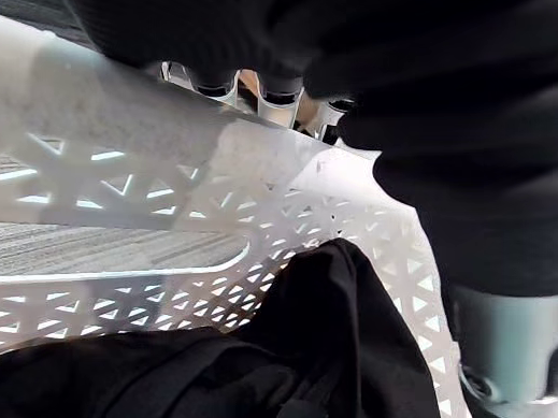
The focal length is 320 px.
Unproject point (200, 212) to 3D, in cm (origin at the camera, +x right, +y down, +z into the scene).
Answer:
(-2.9, 0.1, 12.0)

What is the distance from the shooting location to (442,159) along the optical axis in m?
0.064

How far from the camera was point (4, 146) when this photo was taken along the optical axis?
7.5 centimetres

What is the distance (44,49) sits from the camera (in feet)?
0.217

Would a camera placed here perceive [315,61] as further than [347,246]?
No

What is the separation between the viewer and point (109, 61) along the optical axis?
0.075 meters

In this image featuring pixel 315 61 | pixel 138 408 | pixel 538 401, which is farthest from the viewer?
pixel 138 408

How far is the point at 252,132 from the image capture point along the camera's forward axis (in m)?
0.110

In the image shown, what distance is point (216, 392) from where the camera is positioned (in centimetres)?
14.4

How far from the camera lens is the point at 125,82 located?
79 millimetres

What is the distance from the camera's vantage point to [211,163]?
10.9cm

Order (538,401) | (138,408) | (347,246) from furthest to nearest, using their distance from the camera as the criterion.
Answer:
(347,246) > (138,408) > (538,401)

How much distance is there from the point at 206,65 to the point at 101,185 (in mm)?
48

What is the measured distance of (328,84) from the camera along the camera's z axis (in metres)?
0.064

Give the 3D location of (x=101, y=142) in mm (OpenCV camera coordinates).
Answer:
(-46, -17, 87)

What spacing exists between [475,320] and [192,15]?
0.314 ft

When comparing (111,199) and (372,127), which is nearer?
(372,127)

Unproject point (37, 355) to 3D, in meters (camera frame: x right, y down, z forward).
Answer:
(-0.103, 0.063, 0.138)

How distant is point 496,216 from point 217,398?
0.135 meters

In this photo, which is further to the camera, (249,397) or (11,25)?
(249,397)

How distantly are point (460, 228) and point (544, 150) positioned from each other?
0.022 metres

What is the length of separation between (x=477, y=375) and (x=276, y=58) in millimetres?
103
